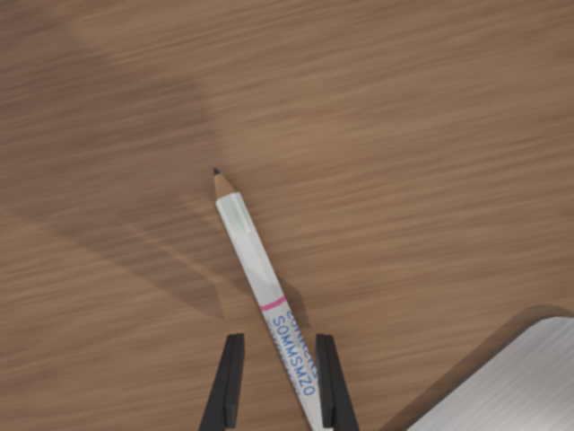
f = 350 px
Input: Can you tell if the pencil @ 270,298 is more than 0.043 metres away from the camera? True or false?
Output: true
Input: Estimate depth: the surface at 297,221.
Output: 0.103 metres
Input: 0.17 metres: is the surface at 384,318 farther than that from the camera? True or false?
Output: false
